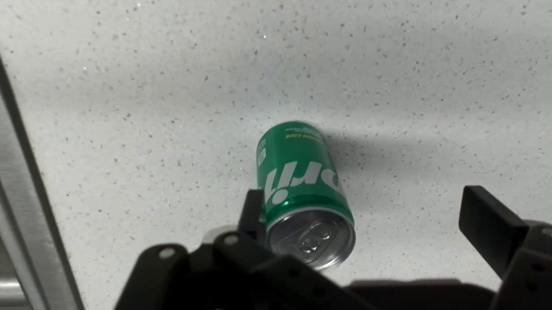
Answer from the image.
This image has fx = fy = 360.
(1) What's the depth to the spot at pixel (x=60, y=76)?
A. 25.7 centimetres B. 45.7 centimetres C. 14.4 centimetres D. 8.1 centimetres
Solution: A. 25.7 centimetres
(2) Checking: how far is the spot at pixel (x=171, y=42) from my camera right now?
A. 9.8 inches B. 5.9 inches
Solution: A. 9.8 inches
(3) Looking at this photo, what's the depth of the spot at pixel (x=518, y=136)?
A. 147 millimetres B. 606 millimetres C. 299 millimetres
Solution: C. 299 millimetres
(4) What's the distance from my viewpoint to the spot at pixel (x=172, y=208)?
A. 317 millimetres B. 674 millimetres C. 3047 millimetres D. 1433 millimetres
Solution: A. 317 millimetres
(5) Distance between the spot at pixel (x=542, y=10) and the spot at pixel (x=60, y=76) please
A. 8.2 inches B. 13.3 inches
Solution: B. 13.3 inches
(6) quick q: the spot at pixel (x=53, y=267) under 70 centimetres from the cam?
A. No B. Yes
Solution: B. Yes
